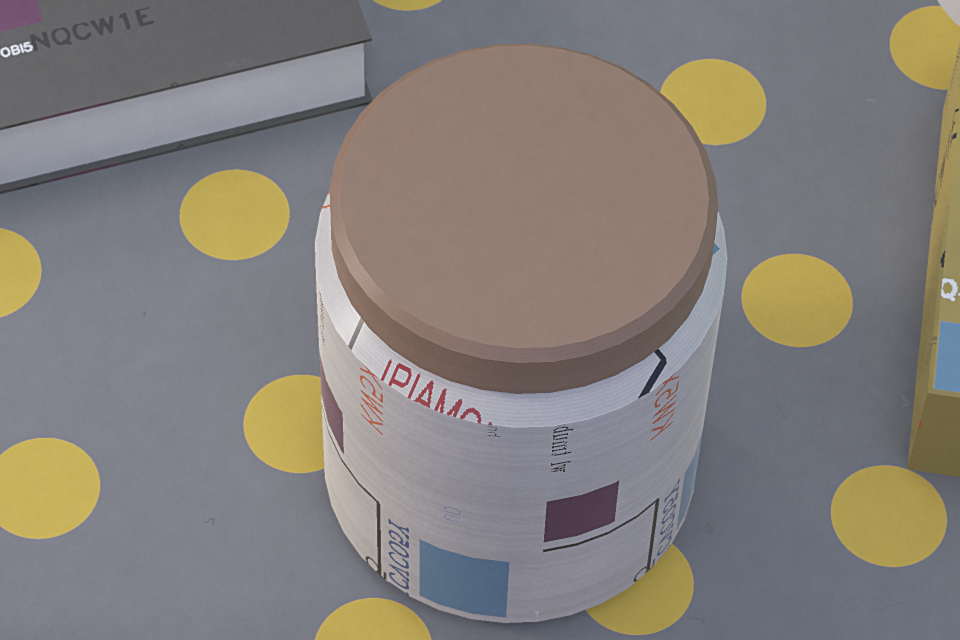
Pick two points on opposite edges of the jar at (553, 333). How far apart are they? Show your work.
Physical size ≈ 7.8 cm
Edges: (319, 333), (717, 333)
Apparent size = 717 − 319 = 398 px
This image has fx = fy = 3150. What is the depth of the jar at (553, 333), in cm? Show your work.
Distance = focal length × physical size ÷ apparent size = 3150 × 7.8 ÷ 398 = 61.7 cm
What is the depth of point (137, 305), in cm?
71.4
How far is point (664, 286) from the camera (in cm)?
59.2
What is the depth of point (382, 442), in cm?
62.2
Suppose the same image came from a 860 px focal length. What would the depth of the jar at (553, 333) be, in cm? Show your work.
Distance = focal length × physical size ÷ apparent size = 860 × 7.8 ÷ 398 = 16.9 cm
